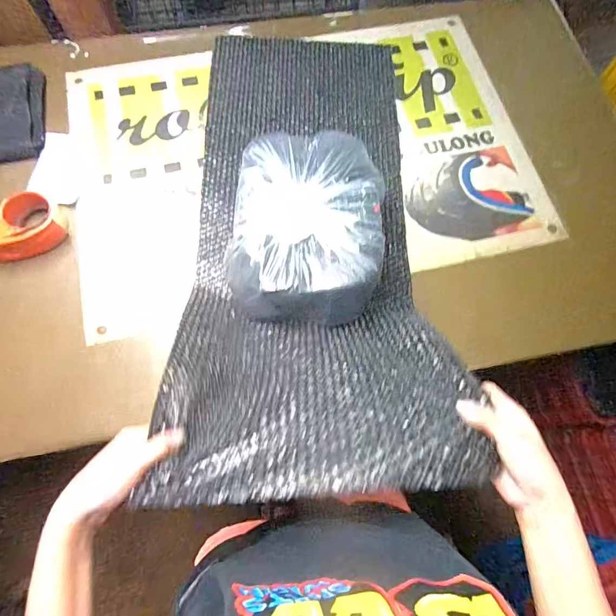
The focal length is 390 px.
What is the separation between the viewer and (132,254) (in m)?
0.706

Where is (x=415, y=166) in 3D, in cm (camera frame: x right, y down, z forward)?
(21.9, -28.7, 78.5)

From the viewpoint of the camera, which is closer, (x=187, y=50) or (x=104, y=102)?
(x=104, y=102)

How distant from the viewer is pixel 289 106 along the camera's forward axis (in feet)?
2.656

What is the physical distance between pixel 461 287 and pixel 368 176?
11.34 inches

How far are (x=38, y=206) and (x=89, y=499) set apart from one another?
575mm

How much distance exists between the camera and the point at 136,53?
924 mm

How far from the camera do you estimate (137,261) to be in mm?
704

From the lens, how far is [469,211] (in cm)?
76.2

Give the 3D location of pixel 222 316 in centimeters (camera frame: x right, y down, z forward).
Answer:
(-13.6, 1.4, 61.9)

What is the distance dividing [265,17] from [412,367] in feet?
3.287

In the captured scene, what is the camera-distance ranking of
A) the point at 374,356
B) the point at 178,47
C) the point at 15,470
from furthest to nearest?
the point at 15,470
the point at 178,47
the point at 374,356

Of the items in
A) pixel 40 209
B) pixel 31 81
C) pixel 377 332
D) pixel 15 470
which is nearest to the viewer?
pixel 377 332

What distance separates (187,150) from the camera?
0.776m

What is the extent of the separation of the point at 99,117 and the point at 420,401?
0.830 m

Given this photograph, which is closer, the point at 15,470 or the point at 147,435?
the point at 147,435

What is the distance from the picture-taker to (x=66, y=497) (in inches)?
13.71

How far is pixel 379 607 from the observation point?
227 millimetres

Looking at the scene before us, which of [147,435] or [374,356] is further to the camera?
[374,356]

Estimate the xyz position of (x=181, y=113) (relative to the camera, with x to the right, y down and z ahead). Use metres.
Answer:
(-0.261, -0.402, 0.800)

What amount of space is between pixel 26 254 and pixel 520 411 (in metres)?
0.778

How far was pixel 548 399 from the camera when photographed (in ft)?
3.880

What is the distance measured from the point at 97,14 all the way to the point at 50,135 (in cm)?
31.4
